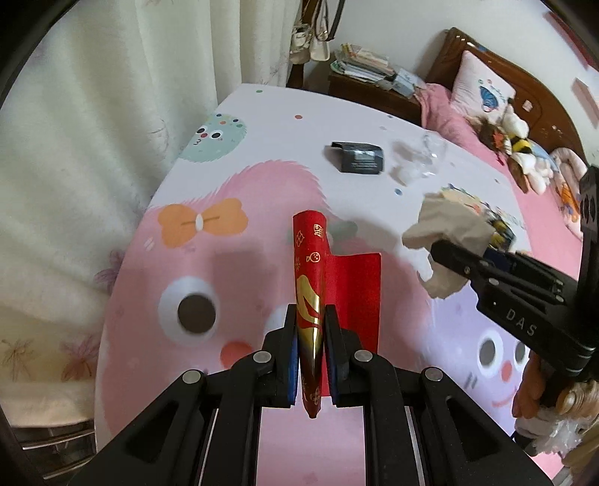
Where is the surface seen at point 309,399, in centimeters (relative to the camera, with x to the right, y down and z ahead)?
(0.0, 6.7, 9.3)

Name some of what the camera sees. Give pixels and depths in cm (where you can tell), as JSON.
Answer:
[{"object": "bed", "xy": [449, 127], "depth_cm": 75.0}, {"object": "table", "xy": [262, 123], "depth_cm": 34.4}, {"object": "pillow", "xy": [483, 86]}]

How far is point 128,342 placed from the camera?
0.188m

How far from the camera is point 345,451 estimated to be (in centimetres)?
17.7

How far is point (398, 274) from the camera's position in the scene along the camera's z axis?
264 mm

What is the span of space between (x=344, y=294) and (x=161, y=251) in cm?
22.0

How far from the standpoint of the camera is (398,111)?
3.071 feet

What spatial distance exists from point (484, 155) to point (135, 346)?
3.921ft

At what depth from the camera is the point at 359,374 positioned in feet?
0.238

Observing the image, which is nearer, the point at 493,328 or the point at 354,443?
the point at 354,443

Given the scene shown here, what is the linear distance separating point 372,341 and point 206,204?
0.806 ft

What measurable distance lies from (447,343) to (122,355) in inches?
15.33

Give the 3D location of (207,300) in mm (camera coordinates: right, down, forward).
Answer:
(-106, 47, 224)

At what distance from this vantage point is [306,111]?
0.374 meters

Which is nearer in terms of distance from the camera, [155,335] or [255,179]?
[155,335]

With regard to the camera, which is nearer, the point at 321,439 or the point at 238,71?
the point at 321,439

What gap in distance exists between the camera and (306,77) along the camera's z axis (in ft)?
3.607

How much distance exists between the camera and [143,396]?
168mm
